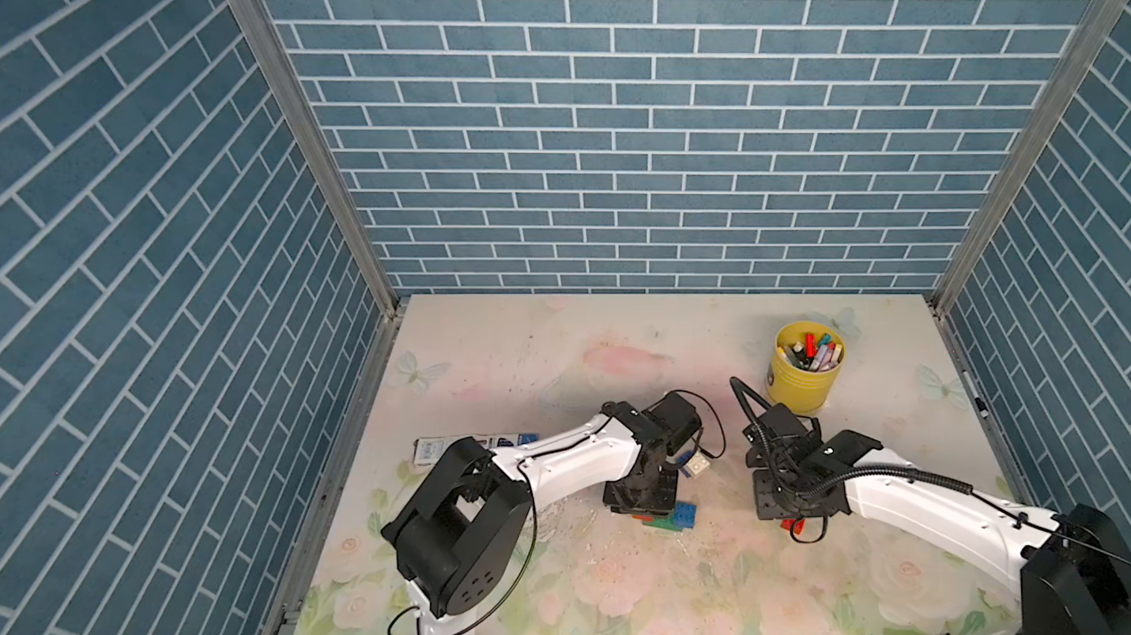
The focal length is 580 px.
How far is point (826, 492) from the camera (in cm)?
62.0
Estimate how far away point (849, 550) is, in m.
0.90
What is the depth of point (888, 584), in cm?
87.1
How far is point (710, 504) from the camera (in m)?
0.94
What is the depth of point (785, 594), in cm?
85.7
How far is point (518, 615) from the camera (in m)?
0.83
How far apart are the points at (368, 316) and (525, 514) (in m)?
0.89
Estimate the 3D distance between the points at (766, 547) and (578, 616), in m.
0.30
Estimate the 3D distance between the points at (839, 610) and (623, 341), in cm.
60.8
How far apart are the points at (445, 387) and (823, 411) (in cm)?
70.3
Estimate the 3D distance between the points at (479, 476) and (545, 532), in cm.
41.6
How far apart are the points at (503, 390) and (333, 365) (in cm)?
31.2
